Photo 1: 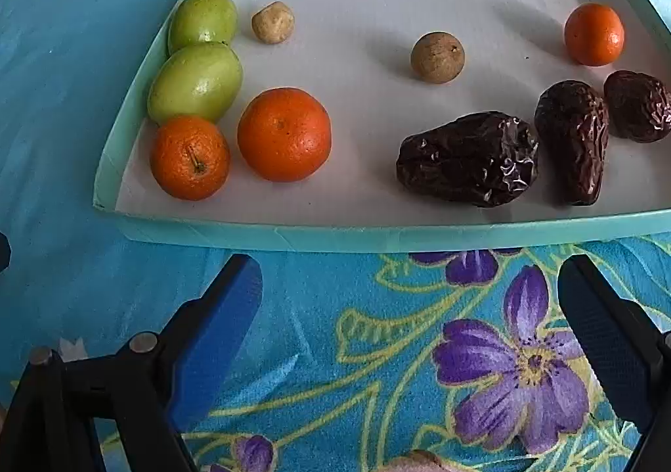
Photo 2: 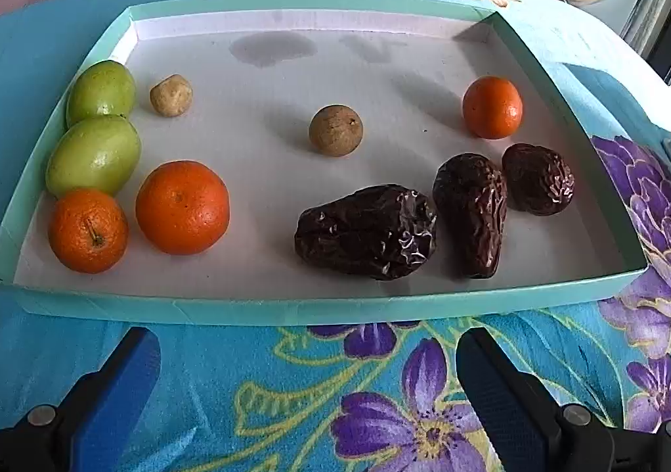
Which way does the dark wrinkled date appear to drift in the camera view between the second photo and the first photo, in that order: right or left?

Right.

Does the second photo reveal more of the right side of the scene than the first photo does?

Yes.

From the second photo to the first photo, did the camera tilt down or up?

Down.

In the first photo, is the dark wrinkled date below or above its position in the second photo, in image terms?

Above.

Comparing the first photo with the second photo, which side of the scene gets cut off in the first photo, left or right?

Right.

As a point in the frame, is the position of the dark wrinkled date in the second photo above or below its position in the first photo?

Below.

